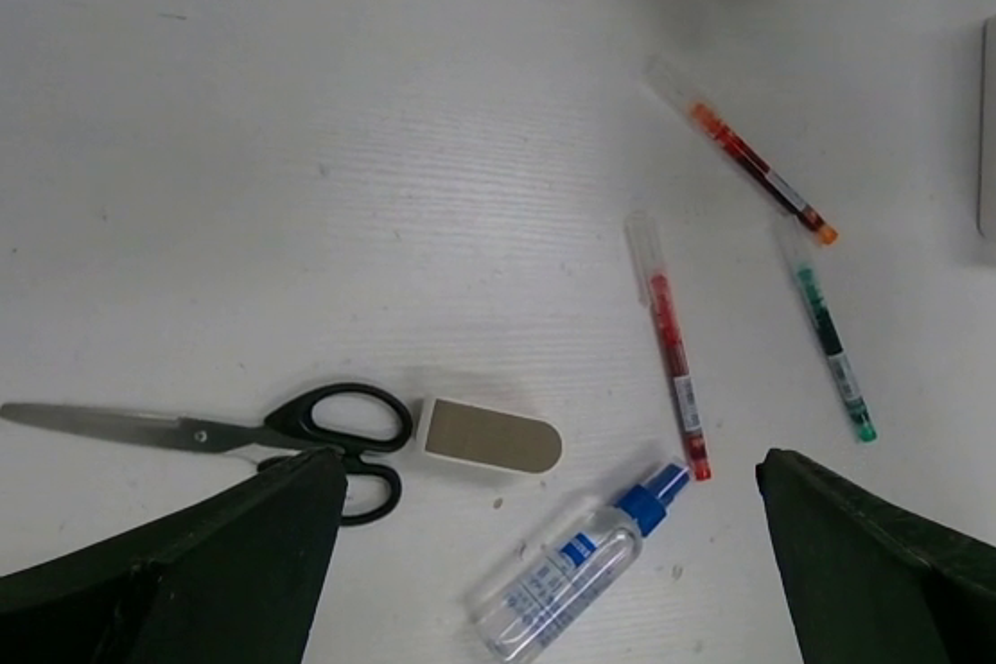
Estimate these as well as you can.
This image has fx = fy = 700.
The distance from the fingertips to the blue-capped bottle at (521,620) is 8 inches.
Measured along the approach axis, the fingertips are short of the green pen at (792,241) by 9 inches.
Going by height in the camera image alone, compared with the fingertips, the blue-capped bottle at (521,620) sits lower.
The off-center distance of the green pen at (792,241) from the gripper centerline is 5 inches right.
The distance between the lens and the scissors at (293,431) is 12 inches.
